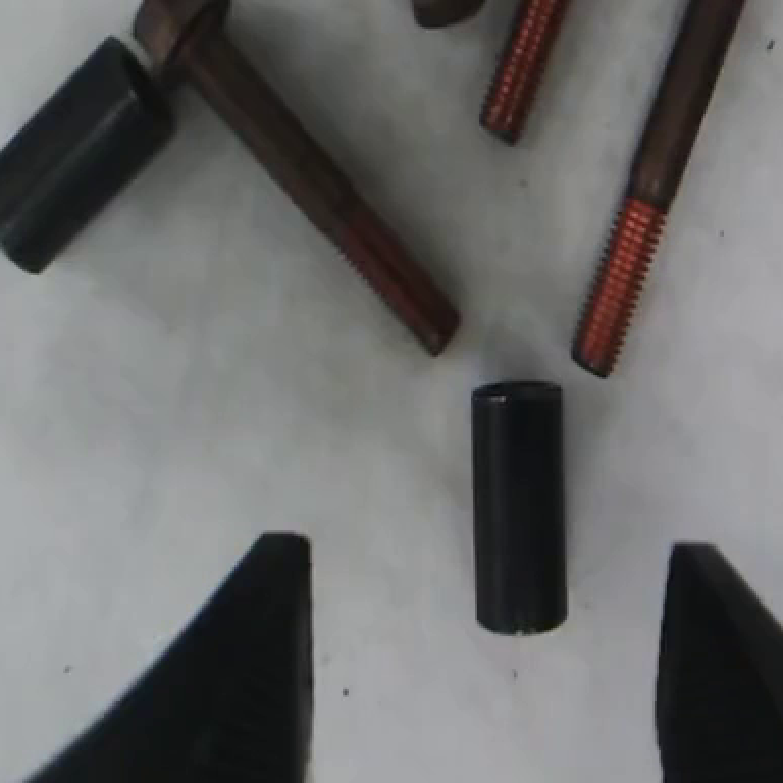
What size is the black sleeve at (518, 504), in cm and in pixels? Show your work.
Physical size ≈ 4.2 cm
Opposite edges: (516, 382), (521, 634)
Apparent size = sqrt((521 - 516)^2 + (634 - 382)^2) = 252 px
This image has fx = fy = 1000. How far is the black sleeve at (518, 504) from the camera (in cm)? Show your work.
Depth = focal length * physical size / apparent size = 1000 * 4.2 / 252 = 16.7 cm
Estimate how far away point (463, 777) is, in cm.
18.1
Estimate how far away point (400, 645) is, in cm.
17.8
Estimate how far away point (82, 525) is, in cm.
17.5
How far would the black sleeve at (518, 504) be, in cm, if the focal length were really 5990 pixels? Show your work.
Depth = focal length * physical size / apparent size = 5990 * 4.2 / 252 = 99.8 cm
